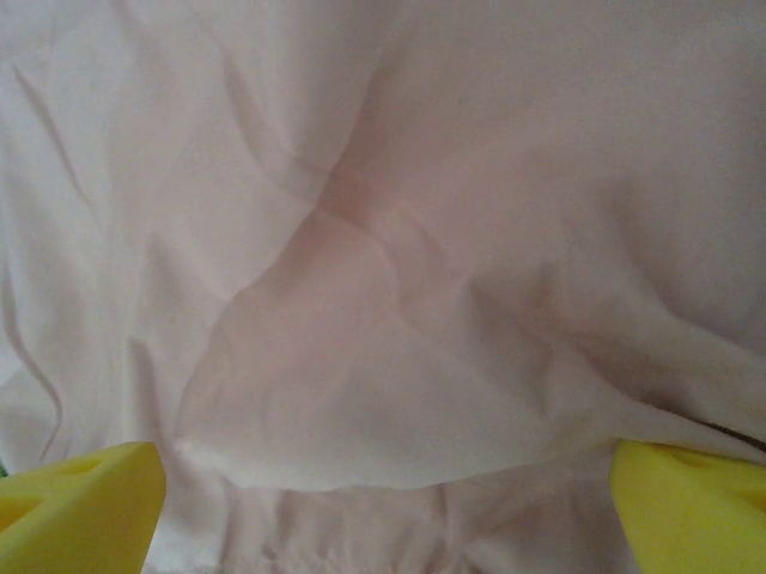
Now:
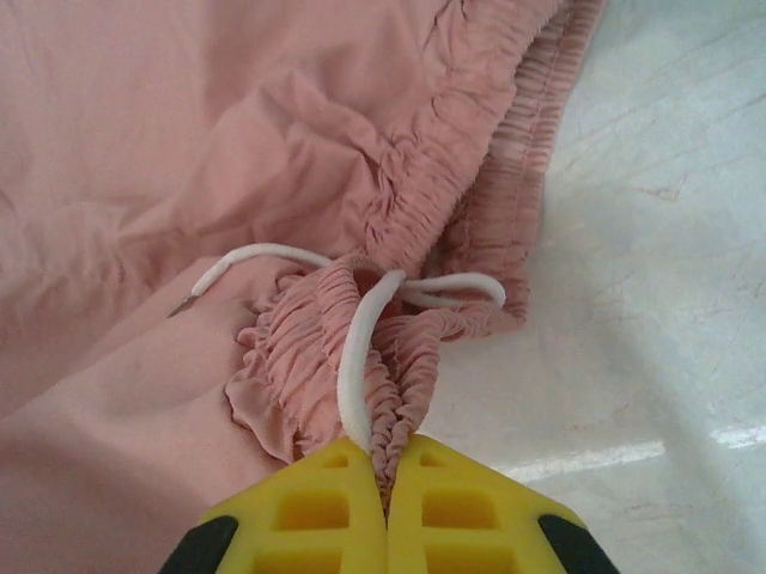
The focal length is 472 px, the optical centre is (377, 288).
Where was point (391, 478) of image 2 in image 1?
on the gripper
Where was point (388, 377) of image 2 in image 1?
moved
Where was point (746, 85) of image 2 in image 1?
out of view
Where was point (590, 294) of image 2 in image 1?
out of view
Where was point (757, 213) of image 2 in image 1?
out of view
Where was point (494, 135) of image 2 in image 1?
out of view
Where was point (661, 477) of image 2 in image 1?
out of view
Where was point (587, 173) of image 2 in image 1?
out of view
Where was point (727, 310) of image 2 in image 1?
out of view
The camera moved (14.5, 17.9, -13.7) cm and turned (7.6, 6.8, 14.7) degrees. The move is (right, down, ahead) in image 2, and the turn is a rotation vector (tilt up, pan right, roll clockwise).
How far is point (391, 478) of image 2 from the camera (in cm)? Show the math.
Same point in image 1: it moves with the camera, so can't triangulate
Depth ≈ 7.4 cm
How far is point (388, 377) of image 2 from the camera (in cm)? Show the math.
Same point in image 1: it moved, so can't triangulate
Depth ≈ 10.3 cm
